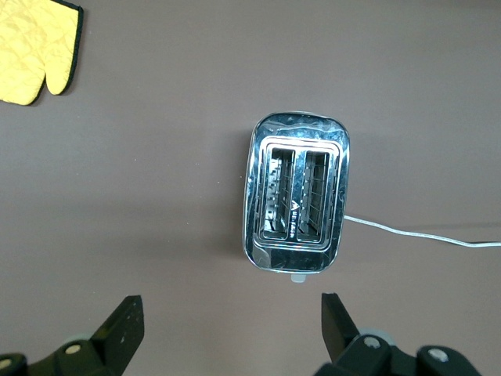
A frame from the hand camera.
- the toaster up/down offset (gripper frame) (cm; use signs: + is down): -0.8
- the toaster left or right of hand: right
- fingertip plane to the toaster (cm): 30.6
